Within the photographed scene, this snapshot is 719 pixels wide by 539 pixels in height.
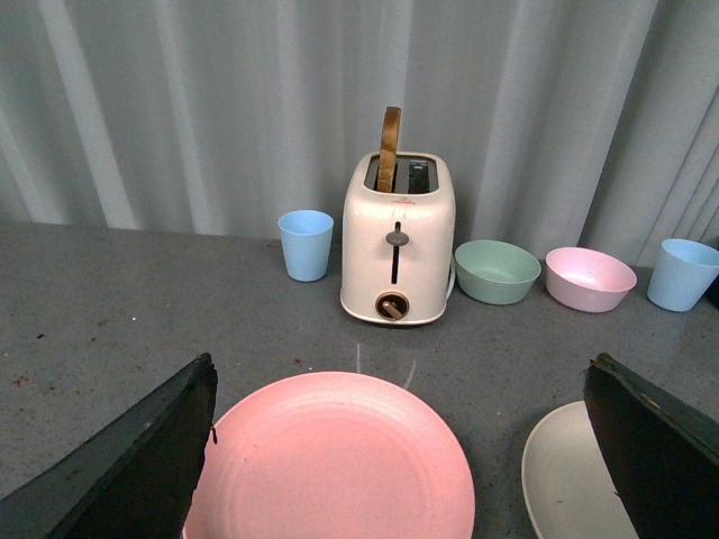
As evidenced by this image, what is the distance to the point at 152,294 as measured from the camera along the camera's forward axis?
0.614m

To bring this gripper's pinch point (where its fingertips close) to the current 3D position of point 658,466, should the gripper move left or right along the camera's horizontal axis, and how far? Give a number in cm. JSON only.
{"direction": "right", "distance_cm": 4.4}

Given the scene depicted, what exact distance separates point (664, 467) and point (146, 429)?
0.088m

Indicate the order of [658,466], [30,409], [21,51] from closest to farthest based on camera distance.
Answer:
[658,466], [30,409], [21,51]

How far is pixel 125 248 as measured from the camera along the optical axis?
728 mm

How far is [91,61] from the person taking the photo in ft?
2.041

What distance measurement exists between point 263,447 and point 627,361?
42.8cm

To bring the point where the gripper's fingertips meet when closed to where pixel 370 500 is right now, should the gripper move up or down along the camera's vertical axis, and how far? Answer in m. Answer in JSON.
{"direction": "down", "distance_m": 0.165}

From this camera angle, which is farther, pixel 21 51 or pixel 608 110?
pixel 21 51

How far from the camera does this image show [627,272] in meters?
0.629

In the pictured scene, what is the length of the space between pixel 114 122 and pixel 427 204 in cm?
51.0

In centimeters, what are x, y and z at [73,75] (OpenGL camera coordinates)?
(-40.4, 28.4, -62.9)

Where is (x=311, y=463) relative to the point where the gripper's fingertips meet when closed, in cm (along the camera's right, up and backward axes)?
(-5.1, -14.6, -29.7)

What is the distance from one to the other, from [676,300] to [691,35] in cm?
33.8

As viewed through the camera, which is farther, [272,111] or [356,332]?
[272,111]

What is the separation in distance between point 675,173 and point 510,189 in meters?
0.226

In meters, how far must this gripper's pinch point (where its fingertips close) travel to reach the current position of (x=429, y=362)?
0.430

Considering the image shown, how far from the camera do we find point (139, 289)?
624mm

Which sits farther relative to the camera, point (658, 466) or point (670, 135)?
point (670, 135)

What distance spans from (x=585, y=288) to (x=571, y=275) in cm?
9.4

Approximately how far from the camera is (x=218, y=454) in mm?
391

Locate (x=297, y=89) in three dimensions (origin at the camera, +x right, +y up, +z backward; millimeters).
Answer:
(-86, 258, -617)

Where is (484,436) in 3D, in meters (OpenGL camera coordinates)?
(0.121, -0.155, -0.431)

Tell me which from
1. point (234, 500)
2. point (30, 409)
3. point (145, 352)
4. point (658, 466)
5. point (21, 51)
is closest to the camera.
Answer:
point (658, 466)

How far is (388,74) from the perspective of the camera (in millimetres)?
619

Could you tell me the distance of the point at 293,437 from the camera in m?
0.422

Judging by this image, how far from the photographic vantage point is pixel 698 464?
0.071 m
